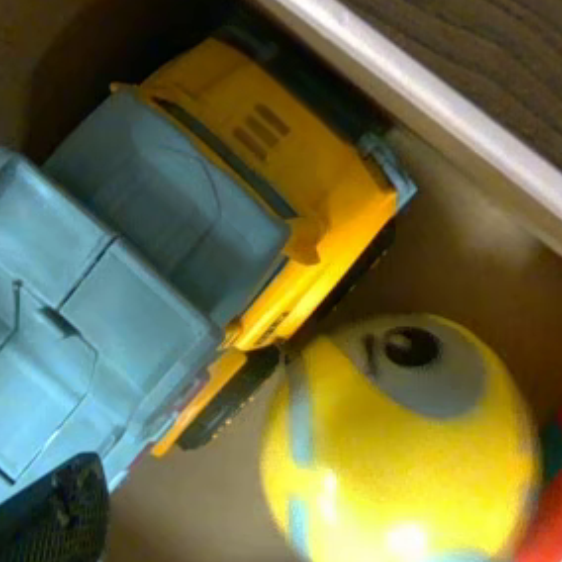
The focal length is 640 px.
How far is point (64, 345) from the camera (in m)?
0.108
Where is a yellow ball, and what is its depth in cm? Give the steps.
Location: (398, 450)
Edge pixels: (270, 503), (529, 417)
Span in the image = √((529 − 270)² + (503 − 417)²) = 273 px
True span ≈ 5.4 cm
Distance from the camera = focal length × true span ÷ span in the image = 640 × 5.4 ÷ 273 = 12.7 cm
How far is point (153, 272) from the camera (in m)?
0.099
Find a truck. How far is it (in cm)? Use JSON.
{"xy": [147, 256], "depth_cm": 10.4}
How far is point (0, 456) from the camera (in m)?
0.117
